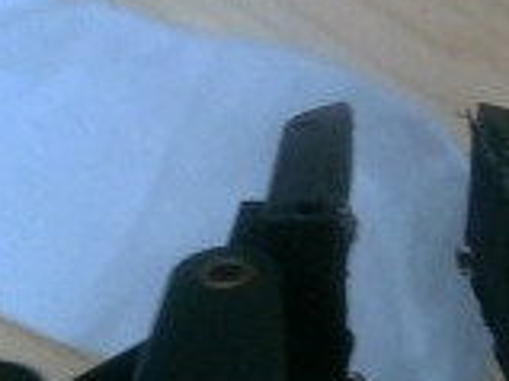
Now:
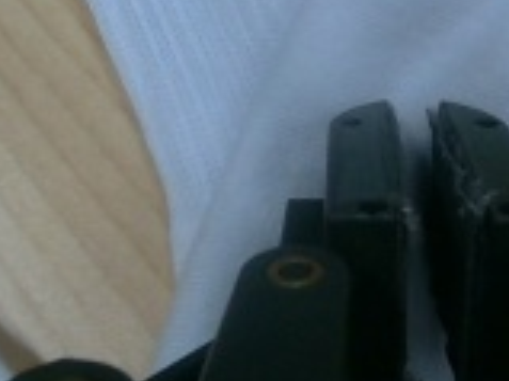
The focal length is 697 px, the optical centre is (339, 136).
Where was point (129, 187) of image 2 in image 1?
out of view
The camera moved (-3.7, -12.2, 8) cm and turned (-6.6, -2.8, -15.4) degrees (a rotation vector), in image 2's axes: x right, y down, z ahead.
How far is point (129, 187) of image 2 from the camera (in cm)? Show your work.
Match in image 1: out of view, so can't triangulate
Estimated depth: about 11.2 cm
